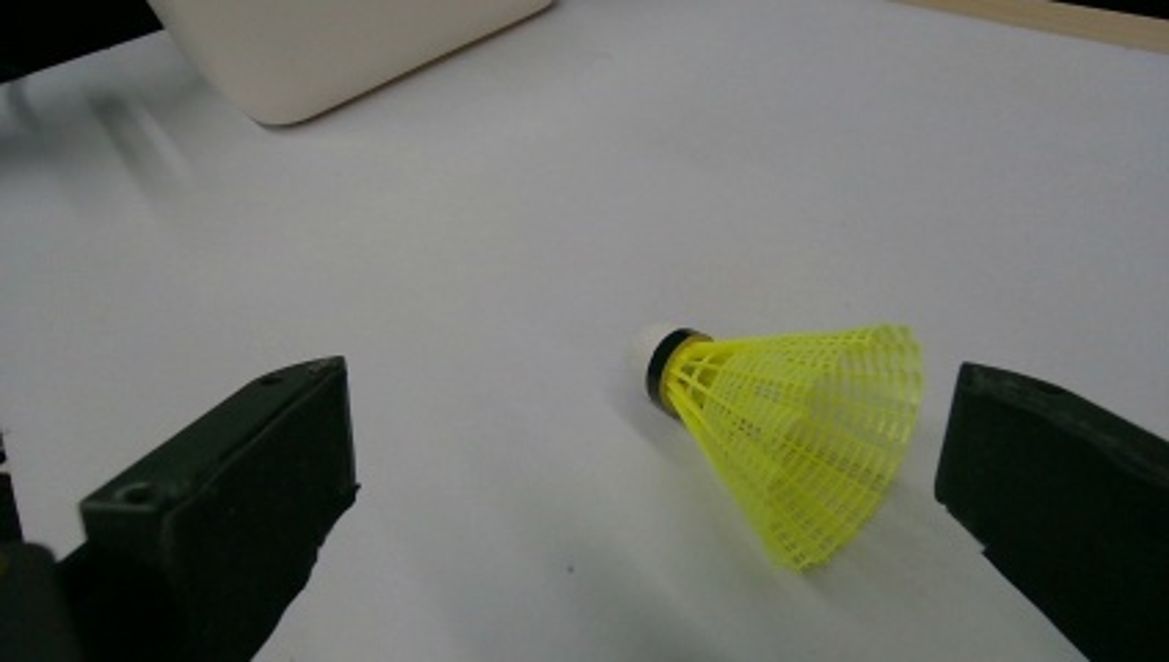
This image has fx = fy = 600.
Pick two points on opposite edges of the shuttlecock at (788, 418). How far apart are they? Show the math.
Physical span ≈ 6.1 cm
Opposite edges: (785, 336), (796, 570)
Apparent span = √((796 - 785)² + (570 - 336)²) = 234 px
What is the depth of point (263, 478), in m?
0.070
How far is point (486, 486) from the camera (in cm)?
18.5
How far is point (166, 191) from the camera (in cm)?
33.8
